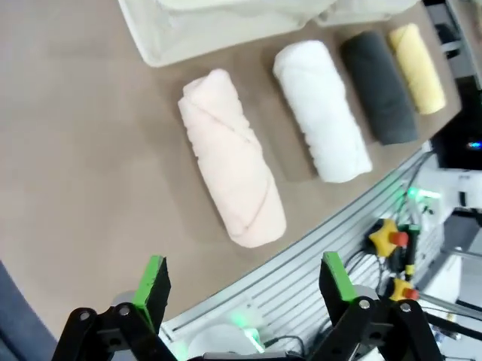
Give your best guess for how wide the peach towel seen at (x=231, y=157) is. No need to be exact. Spell it out.
=> eight centimetres
Longest visible extent of the peach towel seen at (x=231, y=157)? No need to be exact. Spell it out.
=> twenty-one centimetres
which is deeper the red stop button seen at (x=388, y=238) or the peach towel seen at (x=231, y=157)
=> the red stop button
